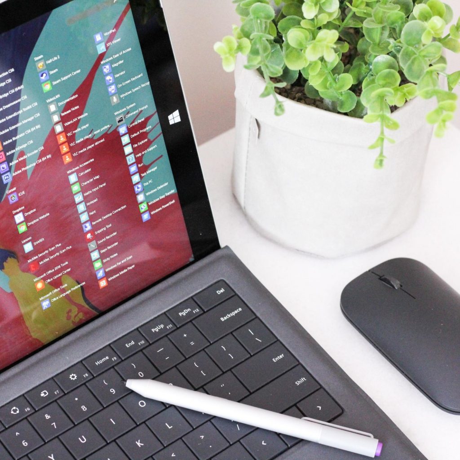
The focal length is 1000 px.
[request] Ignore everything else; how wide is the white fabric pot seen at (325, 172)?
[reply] 107 millimeters
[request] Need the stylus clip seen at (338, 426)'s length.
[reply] 38 millimeters
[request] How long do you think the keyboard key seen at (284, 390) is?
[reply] 40 millimeters
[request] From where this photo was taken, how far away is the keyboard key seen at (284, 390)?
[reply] 545 millimeters
